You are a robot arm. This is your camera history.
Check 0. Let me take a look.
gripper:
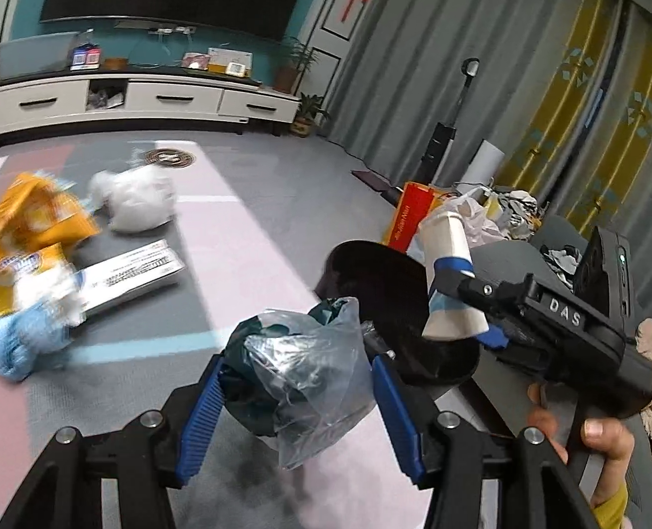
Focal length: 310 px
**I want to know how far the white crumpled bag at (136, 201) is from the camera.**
243 mm.

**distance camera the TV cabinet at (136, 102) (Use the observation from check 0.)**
1316 mm.

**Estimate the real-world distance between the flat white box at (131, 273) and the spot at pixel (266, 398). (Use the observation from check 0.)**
173 mm.

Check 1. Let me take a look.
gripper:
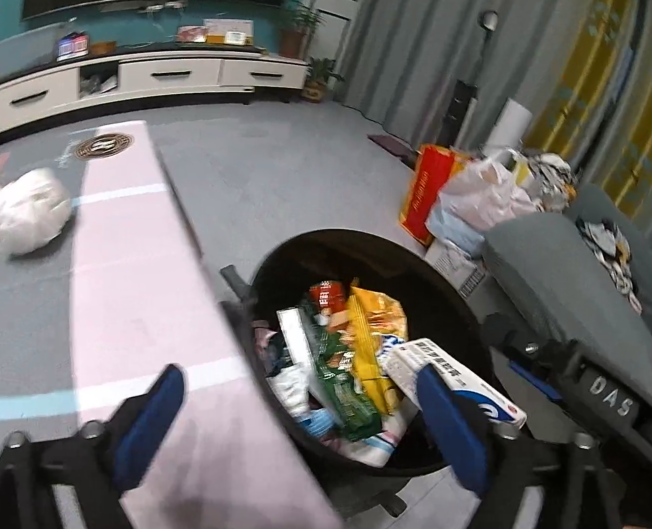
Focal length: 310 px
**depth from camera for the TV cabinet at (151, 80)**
1264 mm.

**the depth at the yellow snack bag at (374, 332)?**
278 mm.

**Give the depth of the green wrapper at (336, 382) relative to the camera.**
224 mm.

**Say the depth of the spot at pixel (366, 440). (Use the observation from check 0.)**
202 mm.

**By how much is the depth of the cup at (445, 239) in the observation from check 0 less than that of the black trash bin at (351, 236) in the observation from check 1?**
84 mm.

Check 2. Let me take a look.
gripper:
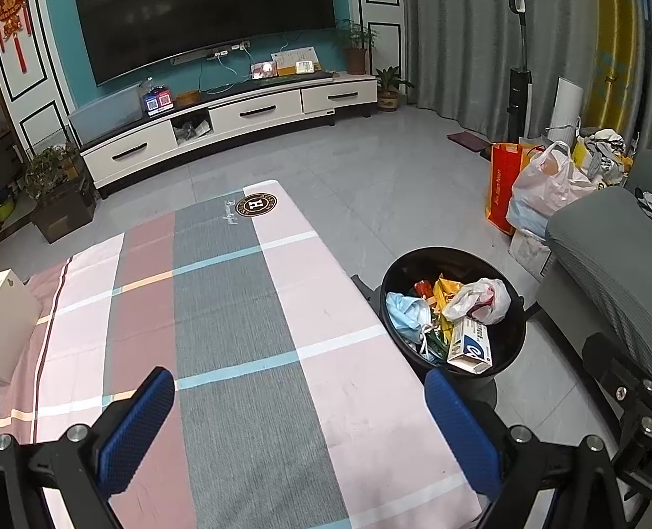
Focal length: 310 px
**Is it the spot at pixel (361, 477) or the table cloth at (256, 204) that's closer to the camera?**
The spot at pixel (361, 477).

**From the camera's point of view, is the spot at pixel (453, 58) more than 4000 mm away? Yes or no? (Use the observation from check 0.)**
No.

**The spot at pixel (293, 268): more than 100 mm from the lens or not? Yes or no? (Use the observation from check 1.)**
Yes.

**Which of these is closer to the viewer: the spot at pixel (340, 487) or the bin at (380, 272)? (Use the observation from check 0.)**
The spot at pixel (340, 487).

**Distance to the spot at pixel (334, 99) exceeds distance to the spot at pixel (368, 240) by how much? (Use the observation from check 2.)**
777 mm.

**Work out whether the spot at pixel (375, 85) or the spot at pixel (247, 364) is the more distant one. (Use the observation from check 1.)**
The spot at pixel (375, 85).

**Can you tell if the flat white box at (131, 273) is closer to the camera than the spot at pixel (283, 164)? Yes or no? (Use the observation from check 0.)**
Yes.

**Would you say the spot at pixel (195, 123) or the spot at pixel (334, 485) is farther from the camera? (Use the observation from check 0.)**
The spot at pixel (195, 123).

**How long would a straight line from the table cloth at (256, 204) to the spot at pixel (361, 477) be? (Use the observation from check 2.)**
507 mm.

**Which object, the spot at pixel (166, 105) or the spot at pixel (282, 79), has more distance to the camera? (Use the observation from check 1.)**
The spot at pixel (282, 79).

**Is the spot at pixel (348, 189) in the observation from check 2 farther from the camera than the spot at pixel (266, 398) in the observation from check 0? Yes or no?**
Yes.

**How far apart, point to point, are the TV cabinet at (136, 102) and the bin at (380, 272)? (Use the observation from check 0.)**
1709 mm.

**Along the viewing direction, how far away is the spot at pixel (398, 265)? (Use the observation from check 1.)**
314 mm.

